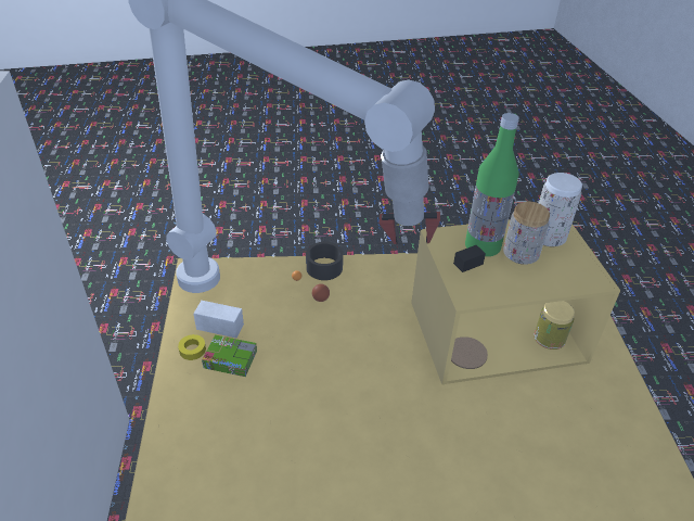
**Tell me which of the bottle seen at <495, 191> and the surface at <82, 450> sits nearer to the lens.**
bottle seen at <495, 191>

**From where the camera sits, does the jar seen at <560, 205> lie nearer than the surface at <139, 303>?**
Yep.

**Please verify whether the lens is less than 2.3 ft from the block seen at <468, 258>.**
Nope.

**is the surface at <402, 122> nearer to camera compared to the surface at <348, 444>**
Yep.

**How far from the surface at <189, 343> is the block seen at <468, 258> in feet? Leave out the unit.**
2.1

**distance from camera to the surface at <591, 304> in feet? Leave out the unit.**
4.4

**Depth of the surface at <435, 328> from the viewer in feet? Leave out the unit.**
4.5

